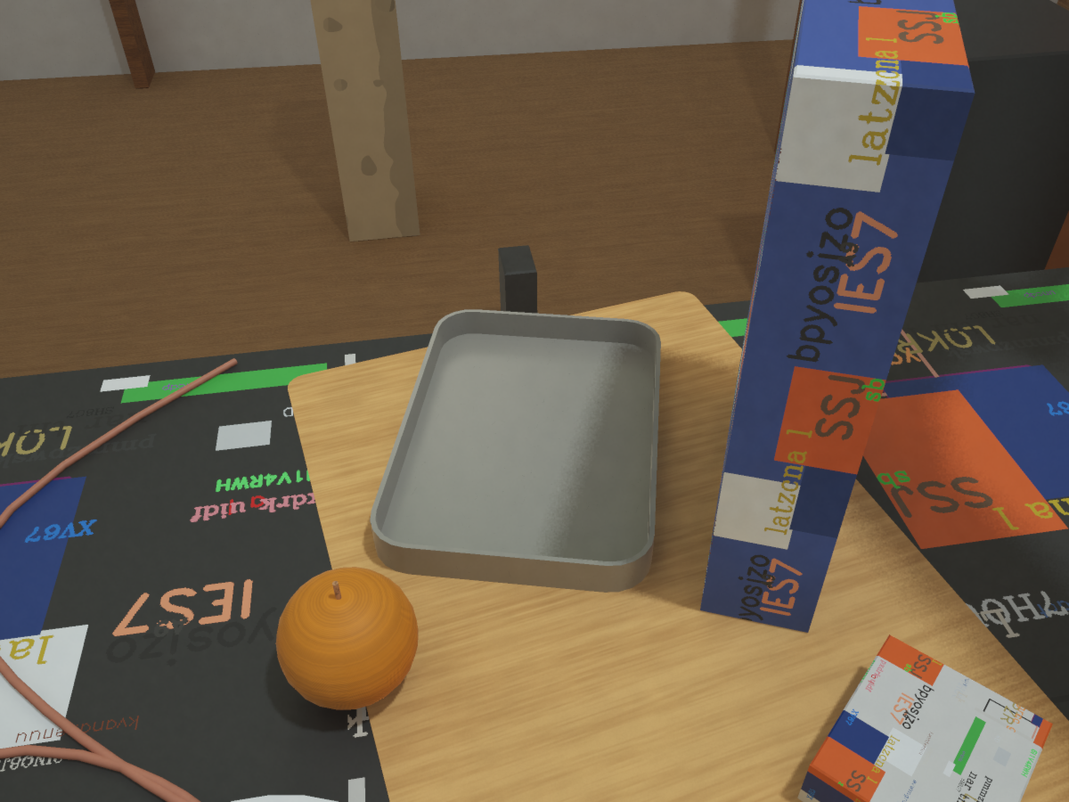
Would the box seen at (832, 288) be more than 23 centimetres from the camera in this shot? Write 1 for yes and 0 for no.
1

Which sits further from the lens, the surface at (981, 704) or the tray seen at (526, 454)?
the tray seen at (526, 454)

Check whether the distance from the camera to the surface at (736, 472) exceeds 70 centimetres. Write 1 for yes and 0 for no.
0

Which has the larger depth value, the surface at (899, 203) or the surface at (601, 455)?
the surface at (601, 455)

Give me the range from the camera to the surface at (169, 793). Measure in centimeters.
39.7 centimetres

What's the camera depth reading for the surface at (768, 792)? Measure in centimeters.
39.9 centimetres

